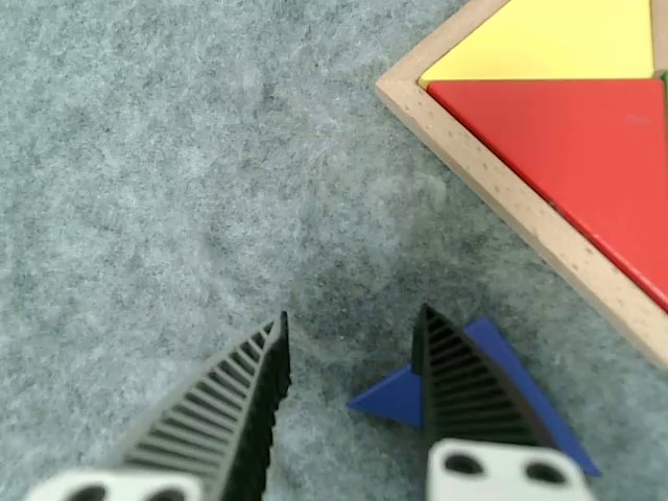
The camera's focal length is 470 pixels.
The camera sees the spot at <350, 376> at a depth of 14 centimetres.
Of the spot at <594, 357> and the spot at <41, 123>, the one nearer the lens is the spot at <594, 357>.
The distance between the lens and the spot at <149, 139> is 17 centimetres.
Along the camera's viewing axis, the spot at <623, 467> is 12 centimetres out.
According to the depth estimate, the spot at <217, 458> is 9 centimetres from the camera.
